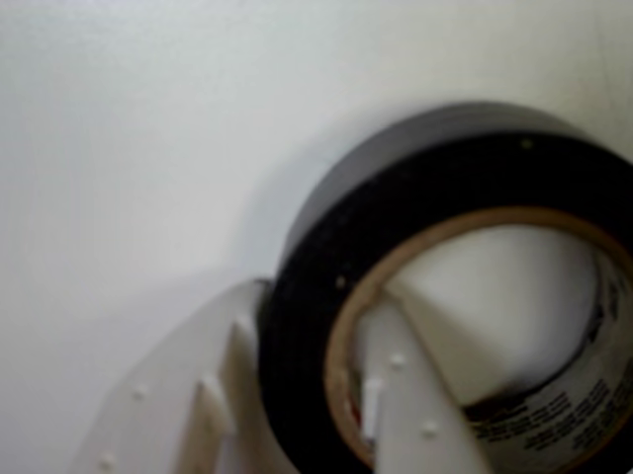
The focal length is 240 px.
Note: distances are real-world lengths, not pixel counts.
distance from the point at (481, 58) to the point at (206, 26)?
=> Around 99 millimetres.
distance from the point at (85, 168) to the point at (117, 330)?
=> Around 72 millimetres.
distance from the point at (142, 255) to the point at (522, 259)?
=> Around 164 millimetres.
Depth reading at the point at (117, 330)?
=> Maybe 111 millimetres.
